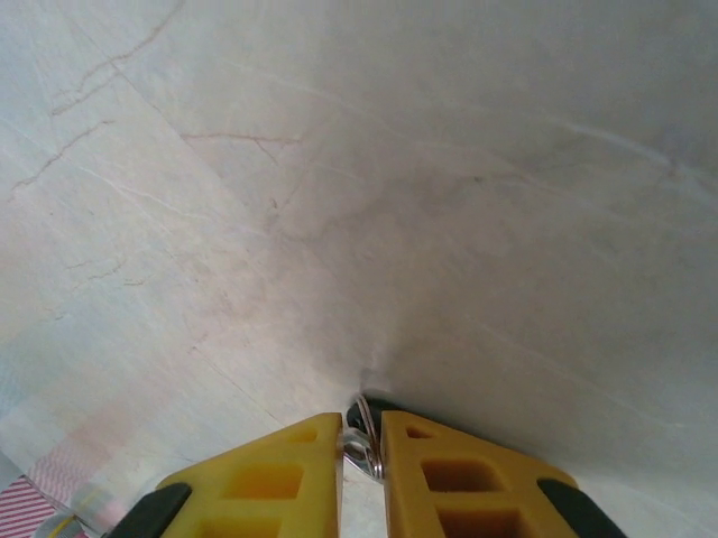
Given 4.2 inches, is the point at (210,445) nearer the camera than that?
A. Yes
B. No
B
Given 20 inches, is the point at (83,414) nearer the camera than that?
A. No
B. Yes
B
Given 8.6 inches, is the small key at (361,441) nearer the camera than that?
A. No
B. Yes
B
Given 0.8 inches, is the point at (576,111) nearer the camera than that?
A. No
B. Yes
A
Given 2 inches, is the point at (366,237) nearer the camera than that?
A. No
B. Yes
A
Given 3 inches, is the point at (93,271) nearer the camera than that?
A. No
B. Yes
A
